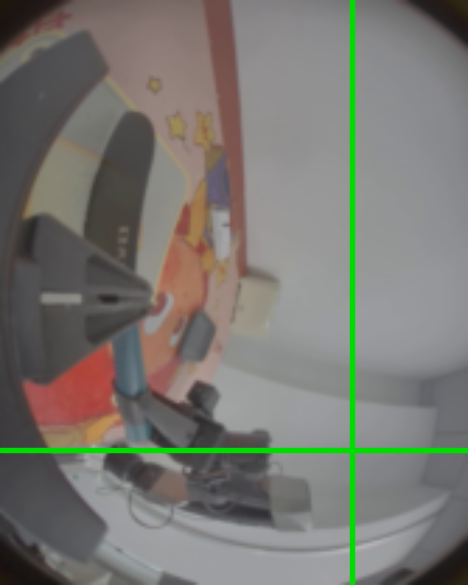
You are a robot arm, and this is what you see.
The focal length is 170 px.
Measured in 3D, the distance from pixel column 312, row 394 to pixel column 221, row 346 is 97.0 cm.
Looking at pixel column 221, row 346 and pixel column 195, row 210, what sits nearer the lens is pixel column 195, row 210.
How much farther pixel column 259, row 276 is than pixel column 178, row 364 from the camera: 39.2 cm.
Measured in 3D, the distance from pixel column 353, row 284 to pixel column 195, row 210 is 59.4 cm.
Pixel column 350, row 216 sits 35.6 cm from the camera.
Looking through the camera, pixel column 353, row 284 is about 53.6 cm away.
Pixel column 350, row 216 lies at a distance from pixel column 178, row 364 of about 55.0 cm.
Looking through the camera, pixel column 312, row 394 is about 106.6 cm away.
